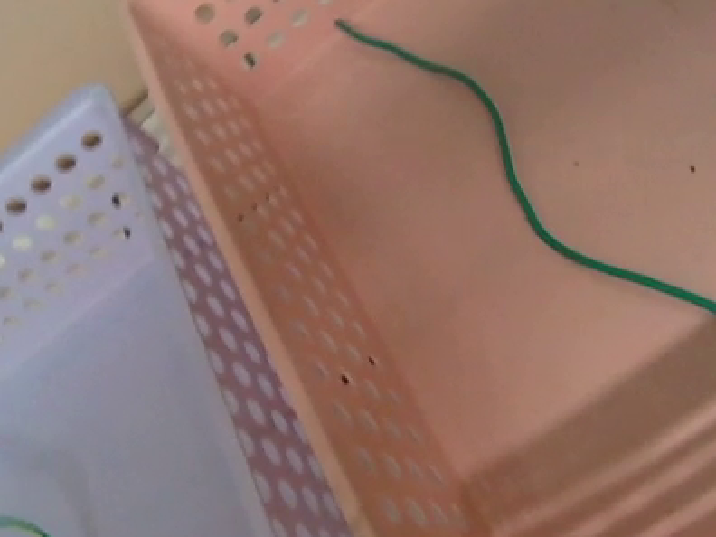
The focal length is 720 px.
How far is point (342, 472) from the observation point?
168 mm

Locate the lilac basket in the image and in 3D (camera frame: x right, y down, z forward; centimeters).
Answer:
[20, 244], at (-14.7, -1.0, 31.3)

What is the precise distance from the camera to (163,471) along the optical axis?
295 millimetres

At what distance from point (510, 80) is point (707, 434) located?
0.153 metres

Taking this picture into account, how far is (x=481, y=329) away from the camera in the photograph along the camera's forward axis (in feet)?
0.832

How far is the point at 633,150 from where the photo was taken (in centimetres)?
25.3

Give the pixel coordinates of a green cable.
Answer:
(575, 255)

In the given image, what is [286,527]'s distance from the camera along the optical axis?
0.181m

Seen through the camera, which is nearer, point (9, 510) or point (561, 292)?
point (561, 292)

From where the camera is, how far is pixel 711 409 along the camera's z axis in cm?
21.0

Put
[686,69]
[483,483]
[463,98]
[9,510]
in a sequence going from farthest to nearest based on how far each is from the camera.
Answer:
1. [9,510]
2. [463,98]
3. [686,69]
4. [483,483]

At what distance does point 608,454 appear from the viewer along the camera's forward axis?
0.716 ft

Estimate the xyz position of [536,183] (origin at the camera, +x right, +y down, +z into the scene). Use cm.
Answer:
(6.5, -3.1, 26.6)

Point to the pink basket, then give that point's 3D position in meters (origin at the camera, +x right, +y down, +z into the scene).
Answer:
[257, 207], at (-0.036, -0.021, 0.257)

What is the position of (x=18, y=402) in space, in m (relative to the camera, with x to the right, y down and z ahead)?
(-0.169, 0.067, 0.351)

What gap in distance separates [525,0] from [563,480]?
0.191 metres

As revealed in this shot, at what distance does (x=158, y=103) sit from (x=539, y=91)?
0.464 ft

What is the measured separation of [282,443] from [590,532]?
98mm

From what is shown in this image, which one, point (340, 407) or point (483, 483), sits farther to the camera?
point (483, 483)

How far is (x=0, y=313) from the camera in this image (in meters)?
0.336
